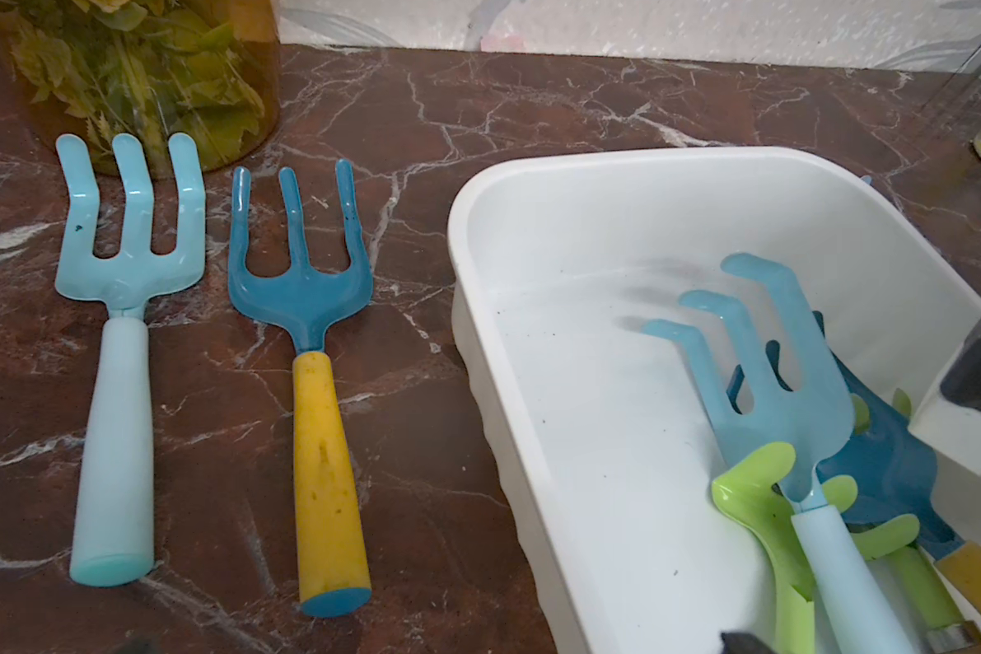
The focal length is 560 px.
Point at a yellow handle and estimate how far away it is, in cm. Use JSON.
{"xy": [334, 571], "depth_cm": 19.5}
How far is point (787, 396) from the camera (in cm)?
24.5
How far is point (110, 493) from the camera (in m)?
0.197
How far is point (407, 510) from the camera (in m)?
0.234
